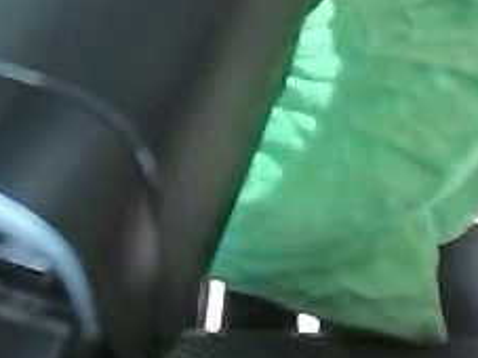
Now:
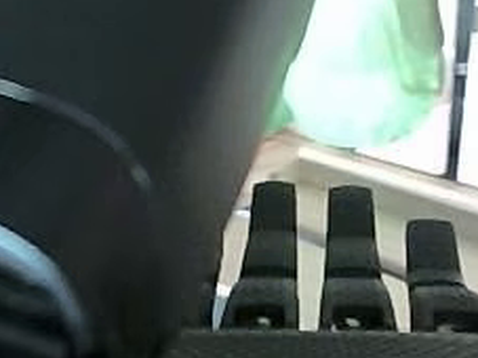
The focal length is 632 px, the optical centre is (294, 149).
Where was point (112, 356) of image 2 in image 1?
on the gripper
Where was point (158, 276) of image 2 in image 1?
on the gripper
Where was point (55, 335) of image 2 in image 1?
on the gripper
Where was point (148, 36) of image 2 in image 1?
on the gripper
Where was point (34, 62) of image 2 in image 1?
on the gripper
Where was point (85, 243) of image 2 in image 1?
on the gripper
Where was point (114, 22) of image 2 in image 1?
on the gripper
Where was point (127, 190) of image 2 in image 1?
on the gripper
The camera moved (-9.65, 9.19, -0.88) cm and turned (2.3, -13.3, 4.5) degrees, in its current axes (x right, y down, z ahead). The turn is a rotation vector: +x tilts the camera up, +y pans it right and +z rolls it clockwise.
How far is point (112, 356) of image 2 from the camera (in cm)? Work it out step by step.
Match in image 1: it moves with the camera, so can't triangulate
Depth by eye: about 5.5 cm
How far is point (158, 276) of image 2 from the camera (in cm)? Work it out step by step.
Match in image 1: it moves with the camera, so can't triangulate
Depth by eye: about 5.9 cm
